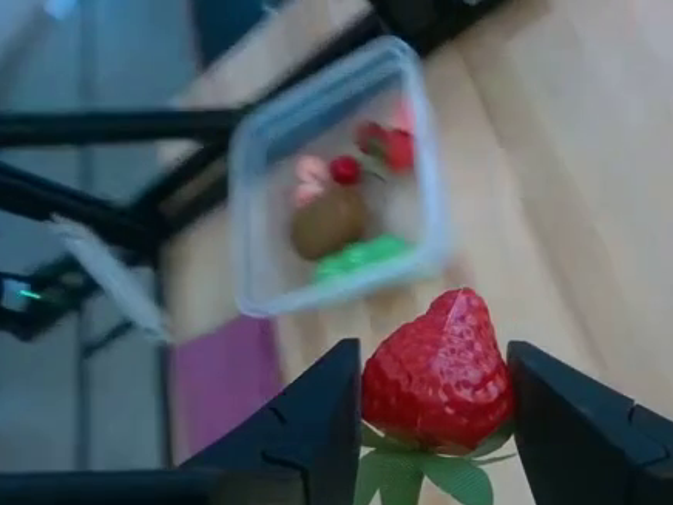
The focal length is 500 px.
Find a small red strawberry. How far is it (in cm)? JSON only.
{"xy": [344, 167], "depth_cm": 40.7}
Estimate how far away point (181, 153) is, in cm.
53.5
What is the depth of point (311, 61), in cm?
44.8
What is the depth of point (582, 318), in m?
0.29
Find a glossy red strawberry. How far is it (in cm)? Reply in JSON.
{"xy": [437, 403], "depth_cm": 8.9}
